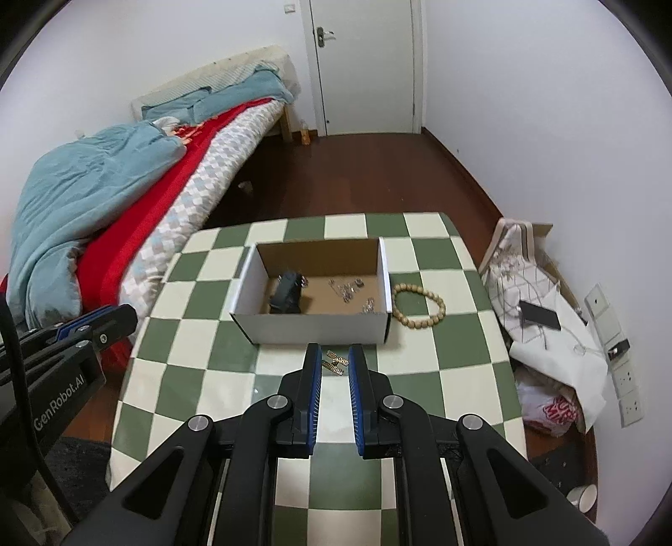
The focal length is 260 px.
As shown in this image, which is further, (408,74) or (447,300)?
(408,74)

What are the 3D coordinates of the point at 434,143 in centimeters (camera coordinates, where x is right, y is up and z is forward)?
(82.3, 117.4, 180.9)

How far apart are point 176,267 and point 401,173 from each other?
1.44m

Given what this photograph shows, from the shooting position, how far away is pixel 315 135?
2.05 meters

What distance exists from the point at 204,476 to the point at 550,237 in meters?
1.06

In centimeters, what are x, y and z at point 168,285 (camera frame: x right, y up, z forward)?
(-31.8, 0.0, 42.2)

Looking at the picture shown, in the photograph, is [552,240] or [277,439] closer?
[277,439]

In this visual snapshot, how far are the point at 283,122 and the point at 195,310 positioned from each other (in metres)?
2.09

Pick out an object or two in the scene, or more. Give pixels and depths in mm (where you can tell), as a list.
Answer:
- wooden bead bracelet (421, 304)
- phone (539, 315): 559 mm

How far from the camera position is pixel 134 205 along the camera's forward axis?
571 mm

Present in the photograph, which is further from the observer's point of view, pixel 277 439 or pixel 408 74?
pixel 408 74

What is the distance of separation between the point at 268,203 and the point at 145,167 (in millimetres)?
815

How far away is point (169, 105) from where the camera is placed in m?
1.51

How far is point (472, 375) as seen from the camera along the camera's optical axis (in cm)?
27.7

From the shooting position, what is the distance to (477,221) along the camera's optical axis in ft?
3.81

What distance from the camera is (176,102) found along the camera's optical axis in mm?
1503

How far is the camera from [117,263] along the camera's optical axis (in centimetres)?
40.9

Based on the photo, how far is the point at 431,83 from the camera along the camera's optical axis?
1486 mm
